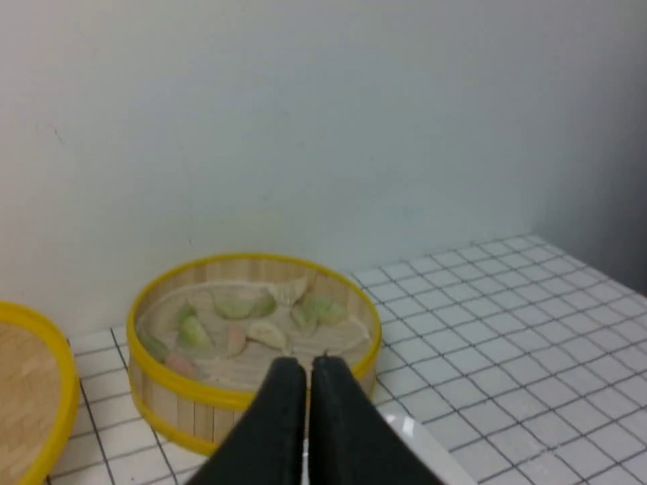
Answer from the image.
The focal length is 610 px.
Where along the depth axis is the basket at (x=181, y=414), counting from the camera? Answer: 21.2 inches
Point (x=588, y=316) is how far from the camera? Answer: 33.0 inches
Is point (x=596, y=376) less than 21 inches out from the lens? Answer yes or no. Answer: no
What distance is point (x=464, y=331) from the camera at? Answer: 30.4 inches
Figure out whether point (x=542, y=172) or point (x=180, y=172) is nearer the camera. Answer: point (x=180, y=172)
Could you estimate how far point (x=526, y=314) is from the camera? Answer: 32.6 inches
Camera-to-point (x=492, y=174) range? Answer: 36.8 inches
